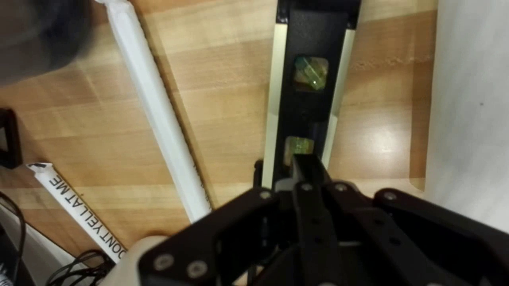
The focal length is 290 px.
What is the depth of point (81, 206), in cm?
28.8
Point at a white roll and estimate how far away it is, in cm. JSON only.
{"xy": [469, 119], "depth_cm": 13.1}
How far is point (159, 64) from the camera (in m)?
0.20
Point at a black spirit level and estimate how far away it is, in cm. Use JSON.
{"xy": [306, 107], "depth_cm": 16.3}
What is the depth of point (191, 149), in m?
0.23
